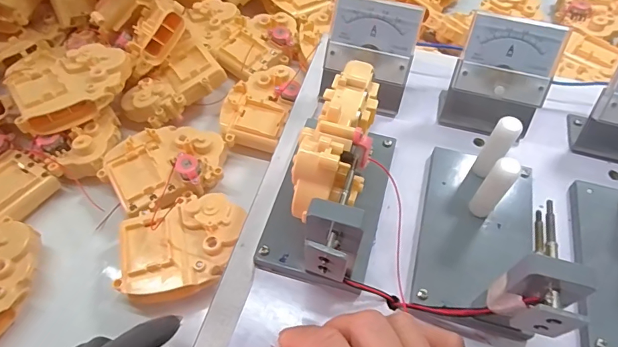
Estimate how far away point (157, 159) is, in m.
0.338
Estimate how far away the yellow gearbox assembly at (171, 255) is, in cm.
31.3
